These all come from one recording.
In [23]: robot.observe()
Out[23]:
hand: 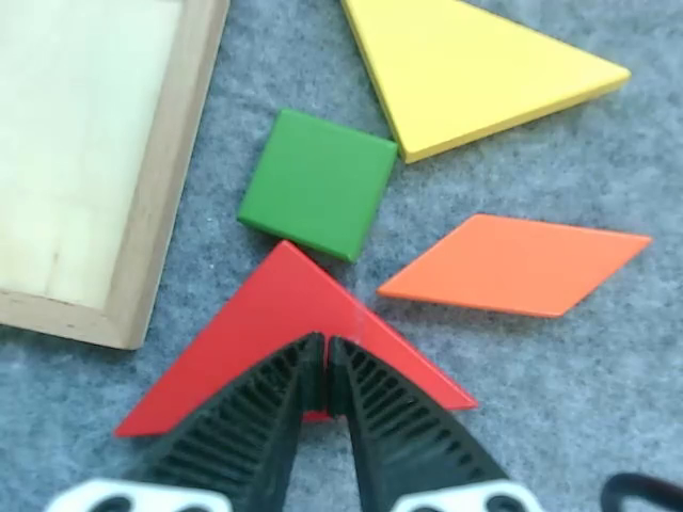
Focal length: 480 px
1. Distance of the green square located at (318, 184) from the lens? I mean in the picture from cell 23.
Approx. 0.13 m.
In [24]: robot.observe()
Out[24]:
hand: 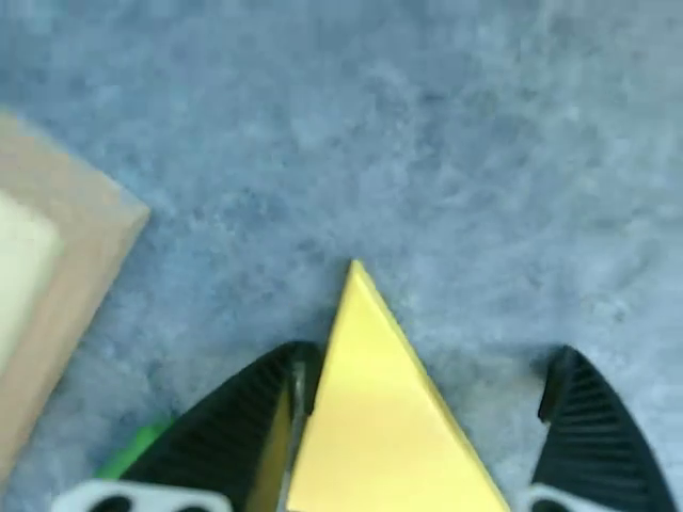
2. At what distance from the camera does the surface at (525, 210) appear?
Approx. 0.11 m.
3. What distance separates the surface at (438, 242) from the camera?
Approx. 0.11 m.
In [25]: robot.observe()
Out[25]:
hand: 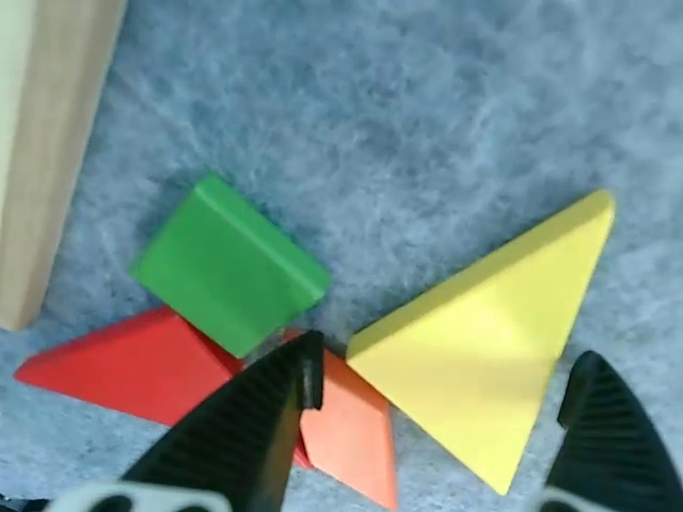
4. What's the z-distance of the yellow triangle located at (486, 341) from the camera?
Approx. 0.11 m.
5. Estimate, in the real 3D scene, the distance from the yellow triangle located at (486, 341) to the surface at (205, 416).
Approx. 0.06 m.
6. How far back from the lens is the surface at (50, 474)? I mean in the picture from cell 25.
Approx. 0.19 m.
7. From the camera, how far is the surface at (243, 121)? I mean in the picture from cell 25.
Approx. 0.10 m.
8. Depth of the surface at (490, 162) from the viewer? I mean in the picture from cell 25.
Approx. 0.09 m.
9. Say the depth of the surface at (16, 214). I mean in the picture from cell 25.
Approx. 0.11 m.
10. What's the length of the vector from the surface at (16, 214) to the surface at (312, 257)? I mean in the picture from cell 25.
Approx. 0.07 m.
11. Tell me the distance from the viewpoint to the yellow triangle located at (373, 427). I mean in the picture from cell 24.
Approx. 0.12 m.
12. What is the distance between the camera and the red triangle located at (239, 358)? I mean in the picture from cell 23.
Approx. 0.13 m.
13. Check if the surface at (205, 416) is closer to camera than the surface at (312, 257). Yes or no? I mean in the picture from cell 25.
Yes.
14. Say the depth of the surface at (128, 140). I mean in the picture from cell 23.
Approx. 0.14 m.
